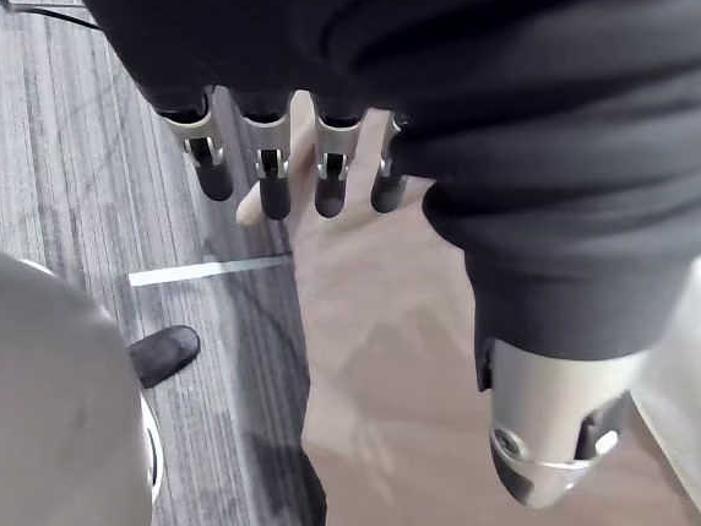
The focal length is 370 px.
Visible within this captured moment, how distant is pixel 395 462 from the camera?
296 mm

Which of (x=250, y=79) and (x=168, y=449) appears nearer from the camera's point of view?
(x=250, y=79)

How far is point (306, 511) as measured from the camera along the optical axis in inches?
22.84

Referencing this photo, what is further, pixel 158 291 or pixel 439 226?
pixel 158 291

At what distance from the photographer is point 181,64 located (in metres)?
0.08

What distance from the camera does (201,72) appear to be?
0.08 meters

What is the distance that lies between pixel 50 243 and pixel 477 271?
0.67 m

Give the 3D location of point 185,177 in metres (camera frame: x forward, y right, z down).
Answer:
(0.626, -0.279, -0.145)

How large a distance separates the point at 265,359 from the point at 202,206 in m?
0.28

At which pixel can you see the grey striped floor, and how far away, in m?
(58, 178), 0.561 m

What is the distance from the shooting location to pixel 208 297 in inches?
23.65

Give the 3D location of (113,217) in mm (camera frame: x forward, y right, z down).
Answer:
(581, -372, -71)

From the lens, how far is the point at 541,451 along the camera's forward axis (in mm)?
74

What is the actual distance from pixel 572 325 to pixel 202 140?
0.429 feet

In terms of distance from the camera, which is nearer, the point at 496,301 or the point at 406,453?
the point at 496,301

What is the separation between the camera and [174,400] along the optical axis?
0.55 meters

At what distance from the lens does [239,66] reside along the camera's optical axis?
7.7cm

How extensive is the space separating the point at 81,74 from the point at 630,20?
0.78m
